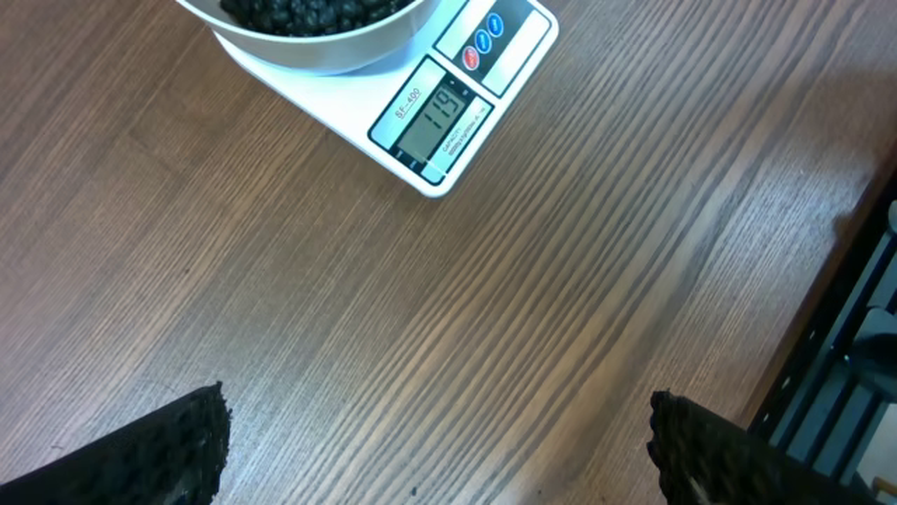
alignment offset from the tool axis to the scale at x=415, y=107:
Left 2.2 cm, up 2.9 cm.
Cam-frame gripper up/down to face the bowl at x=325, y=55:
Up.
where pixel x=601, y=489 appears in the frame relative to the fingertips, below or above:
Below.
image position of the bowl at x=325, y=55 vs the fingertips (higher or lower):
Higher.
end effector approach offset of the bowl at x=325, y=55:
16.6 cm.
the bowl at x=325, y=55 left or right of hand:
Left.
